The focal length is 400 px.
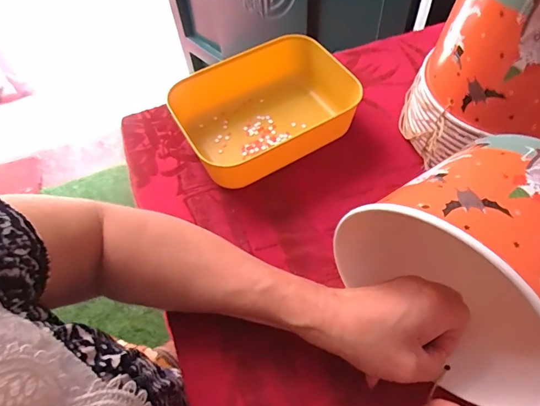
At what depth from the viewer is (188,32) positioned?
1.218 metres

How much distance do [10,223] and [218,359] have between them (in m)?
0.186

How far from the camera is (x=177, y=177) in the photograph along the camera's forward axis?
1.474 ft

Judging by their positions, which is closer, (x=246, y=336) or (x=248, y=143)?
(x=246, y=336)

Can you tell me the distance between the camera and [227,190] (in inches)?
17.00

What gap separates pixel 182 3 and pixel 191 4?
0.161ft

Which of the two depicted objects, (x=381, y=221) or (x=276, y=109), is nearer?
(x=381, y=221)

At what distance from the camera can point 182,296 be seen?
12.66 inches

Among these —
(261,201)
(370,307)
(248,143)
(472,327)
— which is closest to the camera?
(370,307)

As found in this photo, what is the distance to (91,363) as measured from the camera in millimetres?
251

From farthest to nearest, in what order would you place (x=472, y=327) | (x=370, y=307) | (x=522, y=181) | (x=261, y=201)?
(x=261, y=201)
(x=472, y=327)
(x=370, y=307)
(x=522, y=181)

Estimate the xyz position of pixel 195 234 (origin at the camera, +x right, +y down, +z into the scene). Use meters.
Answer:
(-0.062, 0.026, 0.336)

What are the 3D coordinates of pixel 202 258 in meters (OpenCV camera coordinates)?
(-0.054, 0.043, 0.319)

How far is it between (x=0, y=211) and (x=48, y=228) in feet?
0.136

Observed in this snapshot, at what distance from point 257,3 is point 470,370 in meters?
0.841

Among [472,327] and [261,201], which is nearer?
[472,327]

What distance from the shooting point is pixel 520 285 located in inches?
8.05

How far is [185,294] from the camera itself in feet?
1.045

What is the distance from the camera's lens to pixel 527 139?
0.962 ft

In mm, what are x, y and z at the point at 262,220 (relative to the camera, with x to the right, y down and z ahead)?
(-8, 18, 413)

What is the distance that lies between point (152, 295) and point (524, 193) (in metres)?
0.278

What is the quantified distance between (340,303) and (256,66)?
308mm

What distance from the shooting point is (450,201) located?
24.2cm
